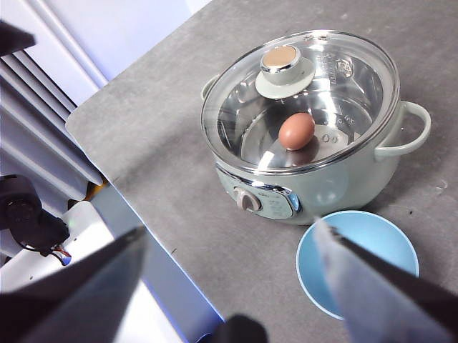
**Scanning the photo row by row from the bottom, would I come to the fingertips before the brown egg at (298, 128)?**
yes

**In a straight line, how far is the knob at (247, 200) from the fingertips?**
252 mm

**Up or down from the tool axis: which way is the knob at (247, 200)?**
down

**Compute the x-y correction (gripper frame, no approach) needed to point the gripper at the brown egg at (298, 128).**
right 85 mm, down 30 mm

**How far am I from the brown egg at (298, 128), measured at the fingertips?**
318 mm

